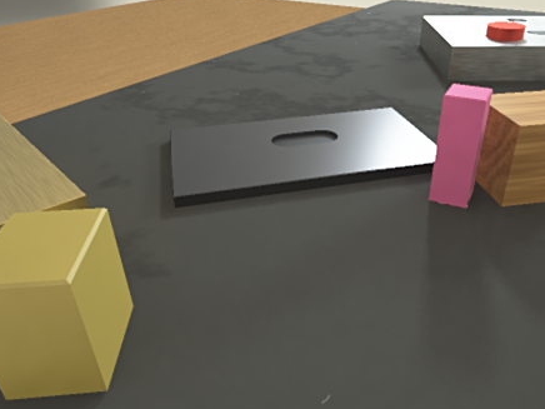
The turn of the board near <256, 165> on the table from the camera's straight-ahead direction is 81 degrees.
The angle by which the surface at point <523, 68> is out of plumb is 0 degrees.
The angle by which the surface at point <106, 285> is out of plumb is 0 degrees.
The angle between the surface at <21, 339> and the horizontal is 90 degrees.
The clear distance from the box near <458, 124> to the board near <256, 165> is 17 millimeters.
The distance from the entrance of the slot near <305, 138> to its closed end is 4 millimeters.
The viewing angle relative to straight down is 59 degrees.
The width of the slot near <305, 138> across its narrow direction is 25 millimeters.
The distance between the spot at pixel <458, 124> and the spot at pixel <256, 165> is 134 millimeters.
